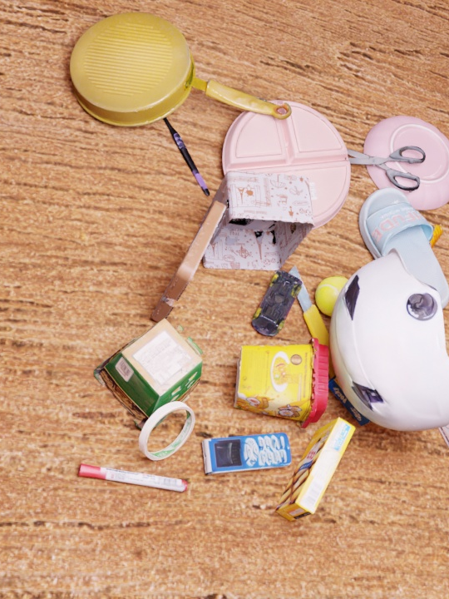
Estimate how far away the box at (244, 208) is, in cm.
110.2
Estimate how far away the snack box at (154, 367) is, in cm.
103.7
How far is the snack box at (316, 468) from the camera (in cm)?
106.8
